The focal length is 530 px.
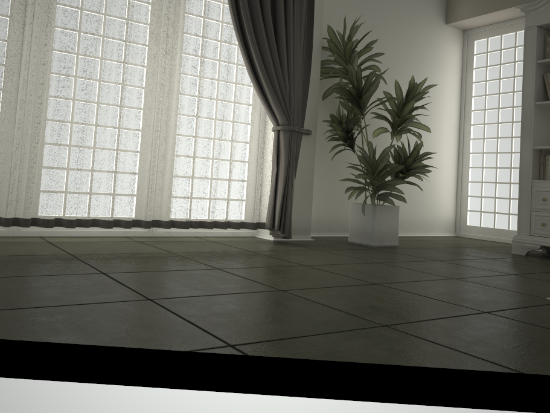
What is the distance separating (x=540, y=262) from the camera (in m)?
4.26

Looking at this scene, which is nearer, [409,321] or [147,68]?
[409,321]

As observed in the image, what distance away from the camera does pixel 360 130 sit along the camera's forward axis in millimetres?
4834

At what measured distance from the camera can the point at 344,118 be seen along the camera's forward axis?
491cm

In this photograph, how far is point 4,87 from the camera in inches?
128

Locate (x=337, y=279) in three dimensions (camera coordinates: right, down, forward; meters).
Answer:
(0.32, 0.37, 2.80)

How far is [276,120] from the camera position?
425cm

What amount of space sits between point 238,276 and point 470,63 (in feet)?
16.0

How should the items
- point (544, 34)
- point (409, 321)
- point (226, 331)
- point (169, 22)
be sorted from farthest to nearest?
point (544, 34), point (169, 22), point (409, 321), point (226, 331)

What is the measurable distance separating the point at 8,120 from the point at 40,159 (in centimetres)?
32

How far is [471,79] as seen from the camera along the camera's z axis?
6306mm

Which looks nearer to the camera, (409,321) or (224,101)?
(409,321)

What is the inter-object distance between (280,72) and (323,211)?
5.41 feet

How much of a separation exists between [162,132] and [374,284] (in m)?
2.04

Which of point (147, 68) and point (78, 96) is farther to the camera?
point (147, 68)

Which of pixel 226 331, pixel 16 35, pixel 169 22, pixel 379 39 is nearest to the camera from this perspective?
pixel 226 331

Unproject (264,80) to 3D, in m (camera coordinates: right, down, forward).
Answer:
(-0.08, -0.98, 4.09)

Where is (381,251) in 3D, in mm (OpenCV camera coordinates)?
(834, 352, 4249)

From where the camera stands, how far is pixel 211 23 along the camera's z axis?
4095 millimetres

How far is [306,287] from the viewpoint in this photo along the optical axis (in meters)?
2.52

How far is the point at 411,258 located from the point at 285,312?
216cm

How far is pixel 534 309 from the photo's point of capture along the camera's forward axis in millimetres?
2371

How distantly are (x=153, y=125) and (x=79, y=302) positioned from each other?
2123 mm
